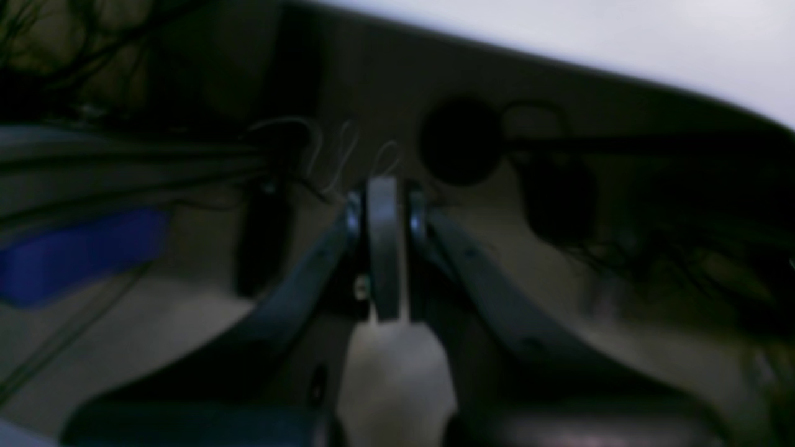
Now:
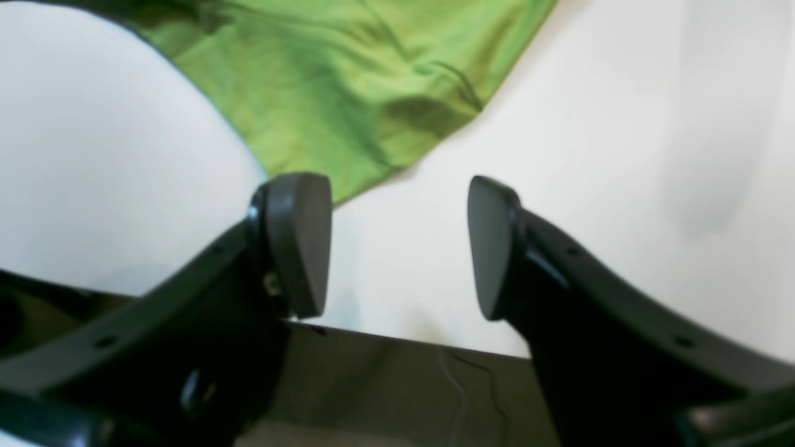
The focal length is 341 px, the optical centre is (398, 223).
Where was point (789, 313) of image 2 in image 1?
out of view
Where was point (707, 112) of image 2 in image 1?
out of view
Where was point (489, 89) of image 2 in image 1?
out of view
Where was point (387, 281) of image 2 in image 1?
out of view
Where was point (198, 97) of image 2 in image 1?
out of view
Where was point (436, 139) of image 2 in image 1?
out of view
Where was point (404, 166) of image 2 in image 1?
out of view
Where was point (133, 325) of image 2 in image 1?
on the gripper
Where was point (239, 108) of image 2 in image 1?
out of view
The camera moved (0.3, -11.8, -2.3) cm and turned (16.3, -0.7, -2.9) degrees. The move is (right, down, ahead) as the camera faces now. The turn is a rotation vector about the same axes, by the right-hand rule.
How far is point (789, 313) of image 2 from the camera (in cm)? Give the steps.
Match in image 1: out of view, so can't triangulate
Depth ≈ 22.6 cm
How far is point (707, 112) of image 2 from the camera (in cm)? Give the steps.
Match in image 1: out of view, so can't triangulate
Depth ≈ 21.6 cm
